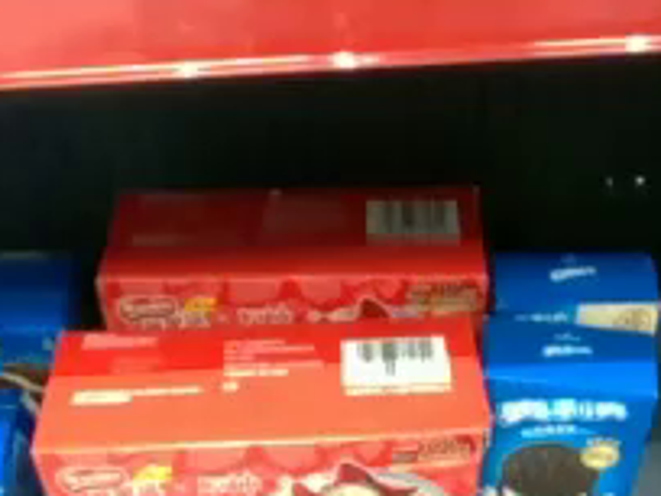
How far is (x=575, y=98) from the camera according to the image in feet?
2.46

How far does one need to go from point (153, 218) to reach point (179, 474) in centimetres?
18.3

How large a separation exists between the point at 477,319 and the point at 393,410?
105 mm

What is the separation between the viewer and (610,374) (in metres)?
0.59

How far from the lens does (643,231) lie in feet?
2.72

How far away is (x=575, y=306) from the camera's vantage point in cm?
63.0

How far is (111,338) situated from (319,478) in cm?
13.9

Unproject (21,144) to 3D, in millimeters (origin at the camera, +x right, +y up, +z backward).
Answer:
(-212, 69, -742)

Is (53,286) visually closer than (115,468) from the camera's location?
No

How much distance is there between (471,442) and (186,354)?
0.16m

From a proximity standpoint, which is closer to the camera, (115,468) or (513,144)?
(115,468)

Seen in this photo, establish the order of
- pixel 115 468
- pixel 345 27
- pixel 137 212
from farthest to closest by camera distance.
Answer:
pixel 137 212 → pixel 115 468 → pixel 345 27

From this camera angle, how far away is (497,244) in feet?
2.71

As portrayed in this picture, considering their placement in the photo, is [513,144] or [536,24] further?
[513,144]

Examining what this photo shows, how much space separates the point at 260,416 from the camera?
551 mm

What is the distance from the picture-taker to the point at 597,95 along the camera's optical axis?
74.9 centimetres

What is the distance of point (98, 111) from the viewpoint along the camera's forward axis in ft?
2.40

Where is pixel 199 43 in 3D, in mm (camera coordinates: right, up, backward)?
(-43, 65, -360)

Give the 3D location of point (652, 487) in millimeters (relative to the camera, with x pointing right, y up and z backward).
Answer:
(204, -154, -688)

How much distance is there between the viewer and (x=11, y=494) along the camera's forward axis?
61.9 centimetres

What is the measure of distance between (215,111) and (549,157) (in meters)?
0.23

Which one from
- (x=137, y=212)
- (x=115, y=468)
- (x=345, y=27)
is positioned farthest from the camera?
(x=137, y=212)

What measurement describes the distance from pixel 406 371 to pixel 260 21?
0.861ft
